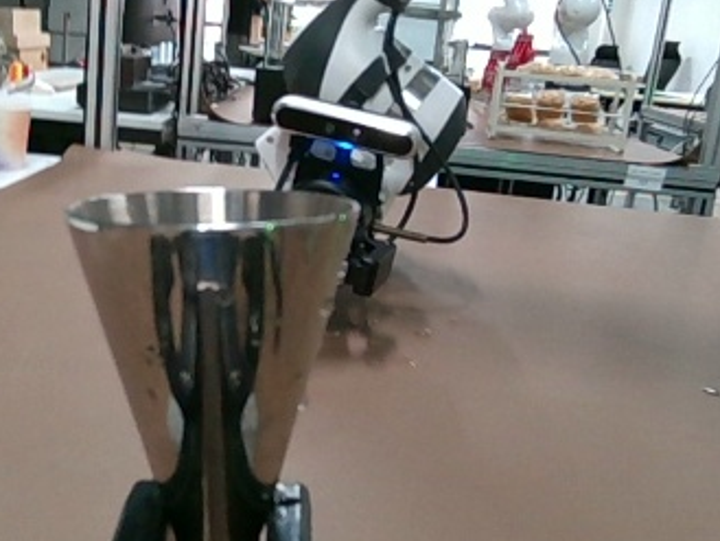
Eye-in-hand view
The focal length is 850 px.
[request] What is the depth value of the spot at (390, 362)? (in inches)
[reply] 23.4
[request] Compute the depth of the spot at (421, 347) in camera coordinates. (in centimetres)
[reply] 63.2
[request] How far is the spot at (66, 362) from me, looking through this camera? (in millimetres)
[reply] 524
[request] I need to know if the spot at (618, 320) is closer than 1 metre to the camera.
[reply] Yes.
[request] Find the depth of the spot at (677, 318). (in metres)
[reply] 0.781
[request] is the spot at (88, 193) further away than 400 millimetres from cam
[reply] Yes.
